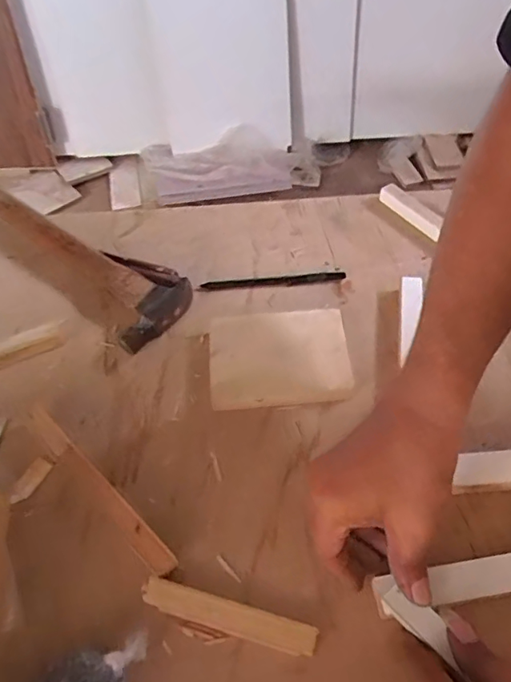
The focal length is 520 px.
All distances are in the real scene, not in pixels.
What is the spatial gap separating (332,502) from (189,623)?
0.462 feet

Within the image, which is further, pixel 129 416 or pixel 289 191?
pixel 289 191

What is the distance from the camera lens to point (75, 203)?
1.757 metres

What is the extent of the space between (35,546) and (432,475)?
307 mm

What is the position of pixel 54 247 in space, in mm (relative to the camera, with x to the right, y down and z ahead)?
(-215, -100, 569)

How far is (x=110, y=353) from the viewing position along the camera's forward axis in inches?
20.08

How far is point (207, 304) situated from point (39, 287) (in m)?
0.182

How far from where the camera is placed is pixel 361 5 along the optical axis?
160.8 centimetres

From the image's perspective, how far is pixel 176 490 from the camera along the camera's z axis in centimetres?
42.6

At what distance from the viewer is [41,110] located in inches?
65.82

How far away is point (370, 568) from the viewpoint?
14.64 inches

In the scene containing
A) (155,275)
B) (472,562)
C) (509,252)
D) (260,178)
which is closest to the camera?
(509,252)

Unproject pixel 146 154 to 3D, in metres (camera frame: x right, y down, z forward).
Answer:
(-0.350, -0.600, 1.714)

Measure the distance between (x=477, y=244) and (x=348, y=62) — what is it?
5.291 ft

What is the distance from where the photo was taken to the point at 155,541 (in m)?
0.380

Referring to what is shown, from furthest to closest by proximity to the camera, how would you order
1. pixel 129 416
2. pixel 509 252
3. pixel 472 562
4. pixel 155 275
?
pixel 155 275 → pixel 129 416 → pixel 472 562 → pixel 509 252

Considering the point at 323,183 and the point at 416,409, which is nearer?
the point at 416,409

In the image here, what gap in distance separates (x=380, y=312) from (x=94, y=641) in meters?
0.372

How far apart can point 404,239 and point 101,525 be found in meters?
0.413

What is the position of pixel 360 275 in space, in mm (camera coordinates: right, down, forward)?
(110, -69, 543)

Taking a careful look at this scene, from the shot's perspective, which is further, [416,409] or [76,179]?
[76,179]

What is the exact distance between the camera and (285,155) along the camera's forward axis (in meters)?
1.658

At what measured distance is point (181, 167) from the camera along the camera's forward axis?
1.664 m
